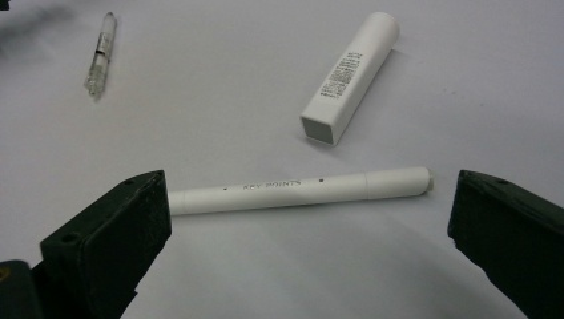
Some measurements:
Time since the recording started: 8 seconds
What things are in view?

A long white pen, a short white square tube with printed text, and a small clear and white pen-like item are on a pale surface, with dark gripper jaws at the edges.

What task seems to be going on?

Picking up a pen

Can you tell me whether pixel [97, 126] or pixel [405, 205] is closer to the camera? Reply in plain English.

Of pixel [97, 126] and pixel [405, 205], the camera is closer to pixel [405, 205].

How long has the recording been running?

It has been running for 8 seconds.

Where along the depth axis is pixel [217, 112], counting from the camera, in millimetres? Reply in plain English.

The picture puts pixel [217, 112] at a depth of 195 mm.

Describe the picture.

A gripper's two dark jaws are on either side of a long white pen lying on a pale surface, with a white square tube and a small pen-like item farther back.

